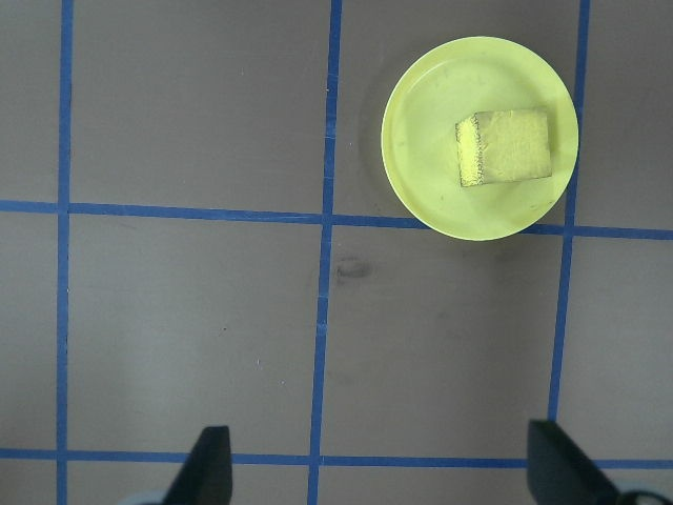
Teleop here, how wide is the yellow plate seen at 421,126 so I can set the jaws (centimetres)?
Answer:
18.5 cm
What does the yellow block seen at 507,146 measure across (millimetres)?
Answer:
78 mm
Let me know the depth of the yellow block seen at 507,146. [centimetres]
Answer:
40.4 cm
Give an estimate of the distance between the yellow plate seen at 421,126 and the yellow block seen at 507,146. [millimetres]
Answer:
88 mm
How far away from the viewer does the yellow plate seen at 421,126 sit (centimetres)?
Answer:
45.9 cm
